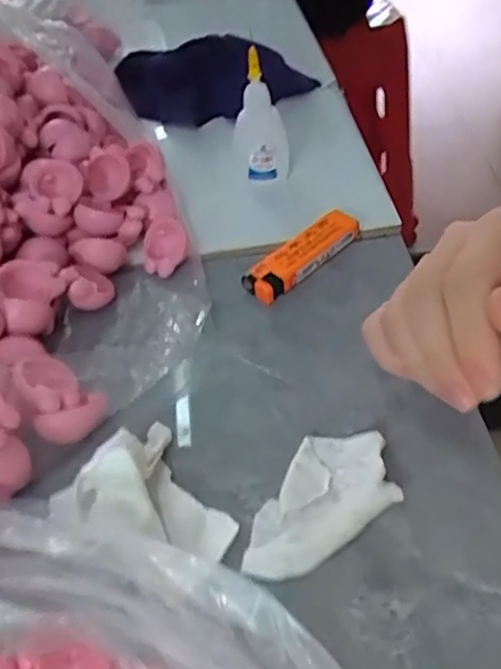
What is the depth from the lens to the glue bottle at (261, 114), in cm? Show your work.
Edge pixels: (247, 52), (288, 174)
Actual size across the line of sight ≈ 8.5 cm
Size in pixels = √((288 - 247)² + (174 - 52)²) = 129 px
Focal length ≈ 640 px
Depth = focal length × actual size / size in pixels = 640 × 8.5 / 129 = 42.2 cm
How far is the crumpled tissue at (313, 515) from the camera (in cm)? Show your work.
Edge pixels: (244, 554), (384, 446)
Actual size across the line of sight ≈ 7.7 cm
Size in pixels = √((384 - 244)² + (554 - 446)²) = 177 px
Depth = focal length × actual size / size in pixels = 640 × 7.7 / 177 = 27.8 cm
